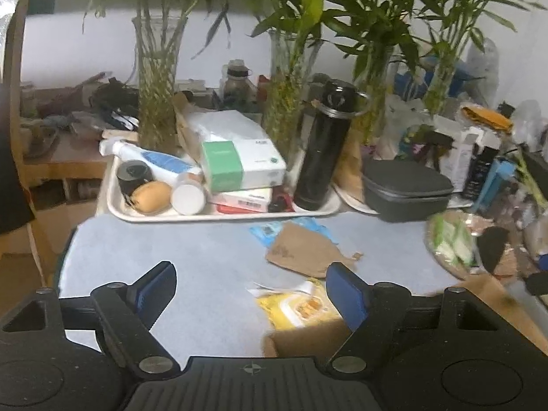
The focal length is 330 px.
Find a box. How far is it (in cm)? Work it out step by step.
Pixel: (233, 165)
Endpoints: (202, 168), (283, 159)
Apparent span = √((283 - 202)² + (168 - 159)²) = 81 px
Actual span ≈ 13.6 cm
Distance from the camera = focal length × actual span / apparent span = 330 × 13.6 / 81 = 55.4 cm
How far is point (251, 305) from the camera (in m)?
0.403
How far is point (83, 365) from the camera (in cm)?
5.5
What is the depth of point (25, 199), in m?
0.546
